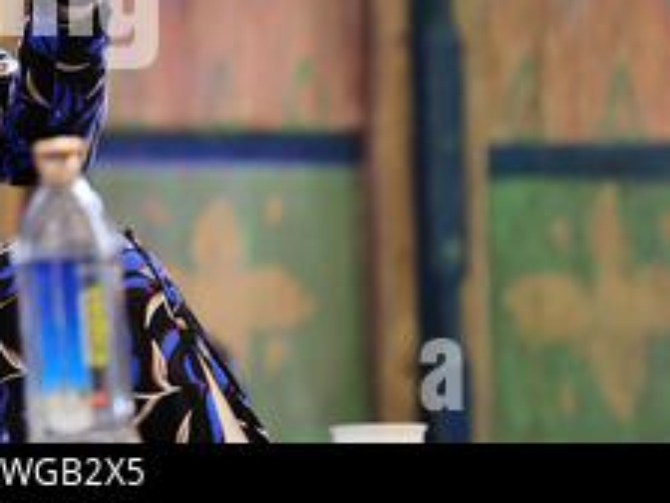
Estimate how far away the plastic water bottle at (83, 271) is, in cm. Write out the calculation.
Edges: (58, 137), (83, 442)
Actual size ≈ 19.6 cm
Apparent size = √((83 - 58)² + (442 - 137)²) = 306 px
Focal length ≈ 5350 px
Depth = focal length × actual size / apparent size = 5350 × 19.6 / 306 = 342.7 cm
